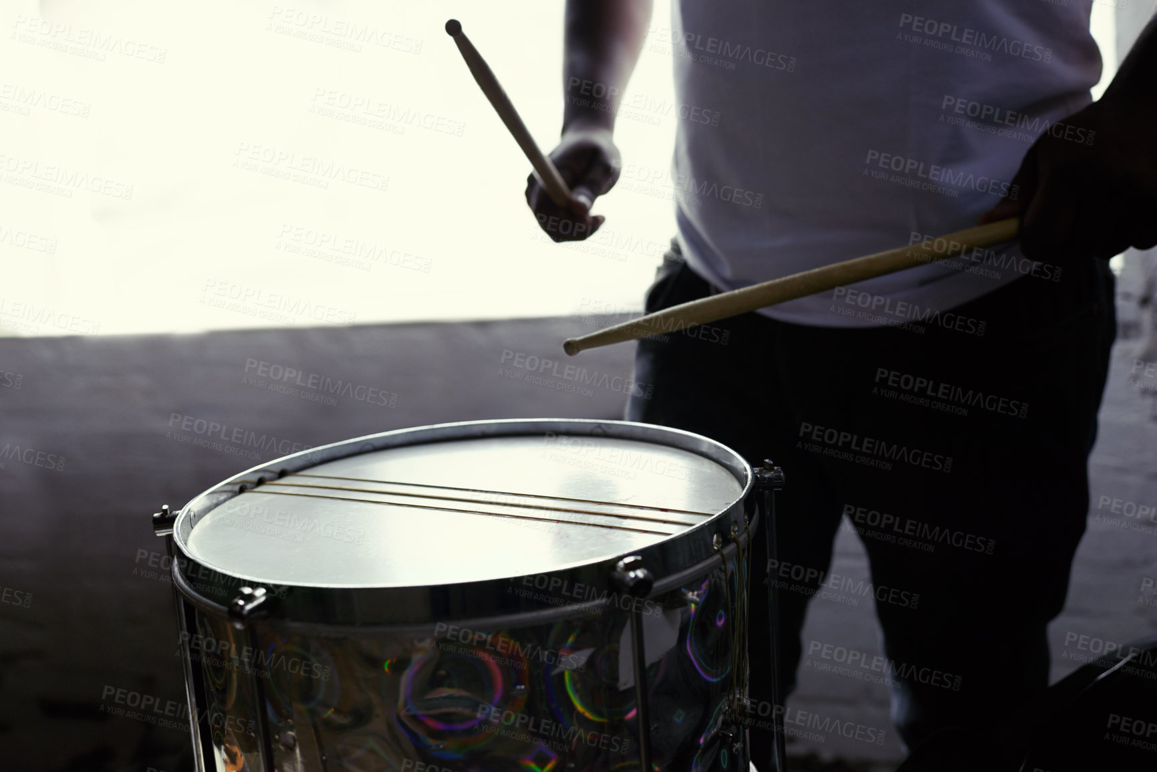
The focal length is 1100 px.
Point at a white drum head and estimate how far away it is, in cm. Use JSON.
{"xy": [464, 512], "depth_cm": 70.5}
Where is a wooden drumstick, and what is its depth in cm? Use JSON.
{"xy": [799, 287], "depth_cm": 72.2}
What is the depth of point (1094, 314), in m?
0.814
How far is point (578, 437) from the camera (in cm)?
84.7
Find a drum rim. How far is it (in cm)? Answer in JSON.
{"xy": [455, 594], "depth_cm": 55.8}
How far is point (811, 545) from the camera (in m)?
0.912
